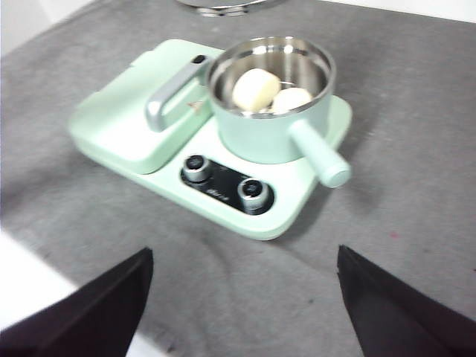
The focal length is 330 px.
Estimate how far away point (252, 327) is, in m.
0.363
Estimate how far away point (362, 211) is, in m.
0.434
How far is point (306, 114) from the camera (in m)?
0.375
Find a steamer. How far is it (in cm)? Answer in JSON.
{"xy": [268, 104], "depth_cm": 43.7}
